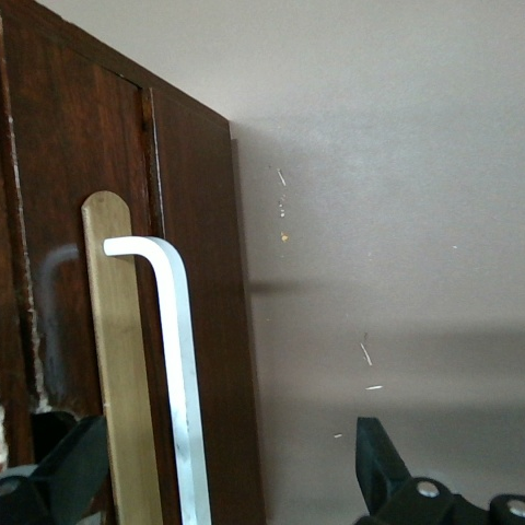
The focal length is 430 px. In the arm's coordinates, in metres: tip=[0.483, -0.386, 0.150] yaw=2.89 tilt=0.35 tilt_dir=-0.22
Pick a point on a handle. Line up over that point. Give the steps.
Handle: at (181, 362)
Spot straight below the gripper: (319, 330)
Offset right in the picture ≈ -0.024 m
Offset up in the picture ≈ 0.024 m (as if seen from straight overhead; perspective puts the point's pixel below the landing spot)
Picture right, in the arm's axes = (cos(yaw), sin(yaw)) = (cos(2.89), sin(2.89)) = (-0.969, 0.249)
Picture up, in the arm's axes = (-sin(yaw), cos(yaw)) = (-0.249, -0.969)
Move = offset right · picture right + offset up · picture up = -0.024 · (-0.969, 0.249) + 0.024 · (-0.249, -0.969) = (0.017, -0.029) m
Goal = tip + move = (0.483, -0.386) + (0.017, -0.029) = (0.500, -0.415) m
Distance to move = √(0.017² + (-0.029)²) = 0.034 m
Lined up to begin with (within 0.02 m)? 0.034 ≥ 0.02, so no
